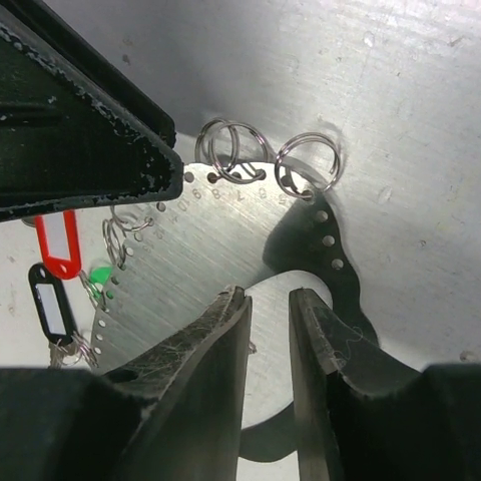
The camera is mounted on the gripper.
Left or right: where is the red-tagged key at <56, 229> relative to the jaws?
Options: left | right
left

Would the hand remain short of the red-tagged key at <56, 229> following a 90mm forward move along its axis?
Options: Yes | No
No

